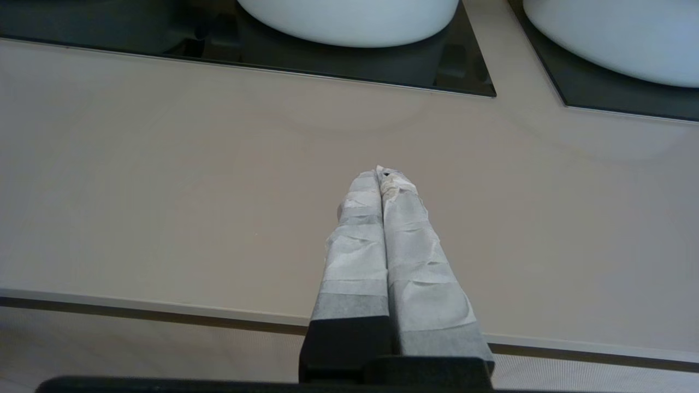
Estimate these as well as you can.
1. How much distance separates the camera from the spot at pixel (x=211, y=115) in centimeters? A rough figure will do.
36
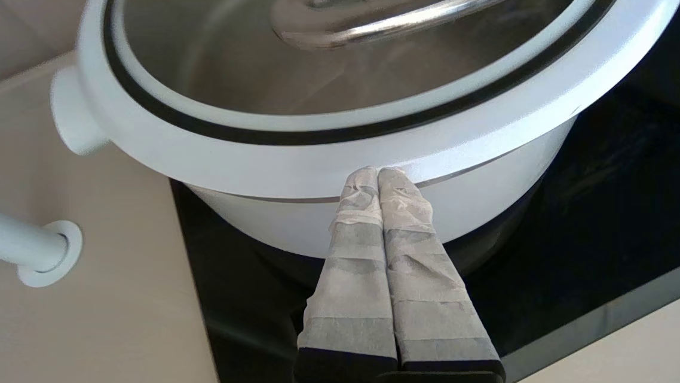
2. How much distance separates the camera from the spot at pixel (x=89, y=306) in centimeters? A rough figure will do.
30
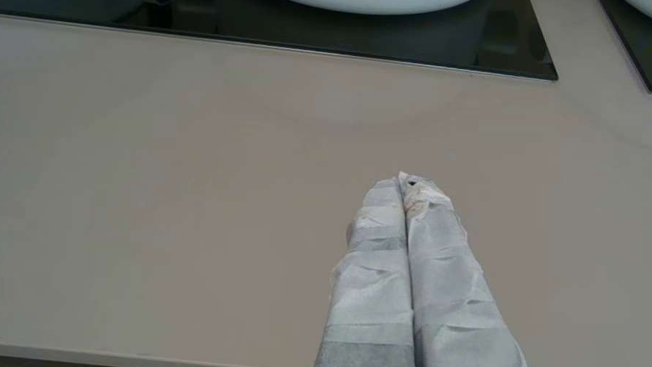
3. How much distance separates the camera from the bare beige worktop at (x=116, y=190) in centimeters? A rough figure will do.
32
